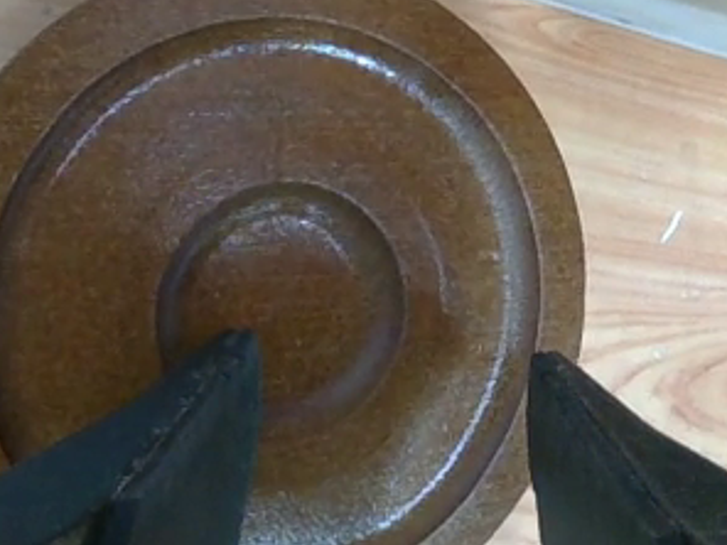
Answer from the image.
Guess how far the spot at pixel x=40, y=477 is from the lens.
Approximately 3.6 inches.
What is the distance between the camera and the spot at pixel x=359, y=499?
Approximately 6.0 inches.
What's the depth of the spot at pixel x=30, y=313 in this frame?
Approximately 5.3 inches.
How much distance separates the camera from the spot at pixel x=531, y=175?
Approximately 6.2 inches.
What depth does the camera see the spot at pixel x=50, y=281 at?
Approximately 5.3 inches.
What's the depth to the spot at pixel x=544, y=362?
Approximately 5.2 inches.
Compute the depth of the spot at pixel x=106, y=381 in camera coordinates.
Approximately 5.5 inches.
